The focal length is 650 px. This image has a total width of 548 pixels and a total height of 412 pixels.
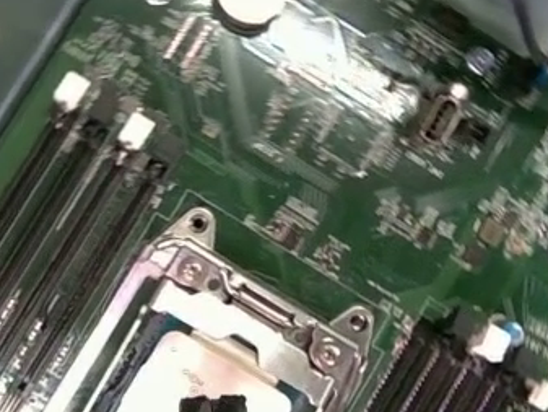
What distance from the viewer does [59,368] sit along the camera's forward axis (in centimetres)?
18.2

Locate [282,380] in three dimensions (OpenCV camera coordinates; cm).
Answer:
(0.2, 5.0, 19.0)

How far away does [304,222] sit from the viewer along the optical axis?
19.8 centimetres

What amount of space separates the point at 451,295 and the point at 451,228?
0.80 inches

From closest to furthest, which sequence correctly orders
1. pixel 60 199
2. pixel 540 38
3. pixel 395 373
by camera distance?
pixel 60 199 < pixel 395 373 < pixel 540 38

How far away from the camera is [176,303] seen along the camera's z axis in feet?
0.60

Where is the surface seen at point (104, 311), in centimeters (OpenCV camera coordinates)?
(-4.9, 3.1, 18.4)

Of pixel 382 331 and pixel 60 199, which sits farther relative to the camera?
pixel 382 331

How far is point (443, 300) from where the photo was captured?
208mm

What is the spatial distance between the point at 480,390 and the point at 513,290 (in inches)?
1.26

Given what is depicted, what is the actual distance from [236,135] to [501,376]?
0.334ft

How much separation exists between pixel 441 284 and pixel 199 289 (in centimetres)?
7.5

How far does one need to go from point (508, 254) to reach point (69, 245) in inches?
5.26

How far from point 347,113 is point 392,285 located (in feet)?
0.18

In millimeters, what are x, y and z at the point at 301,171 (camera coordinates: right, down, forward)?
(8, -10, 198)

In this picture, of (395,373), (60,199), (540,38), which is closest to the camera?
(60,199)

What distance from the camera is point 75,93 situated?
6.52 inches

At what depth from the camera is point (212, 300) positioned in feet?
0.61

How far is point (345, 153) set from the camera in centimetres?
20.1

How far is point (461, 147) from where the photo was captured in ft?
0.68

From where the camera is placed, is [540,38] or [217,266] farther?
[540,38]

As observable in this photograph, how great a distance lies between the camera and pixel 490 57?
0.21 m

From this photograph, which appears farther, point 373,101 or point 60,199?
point 373,101
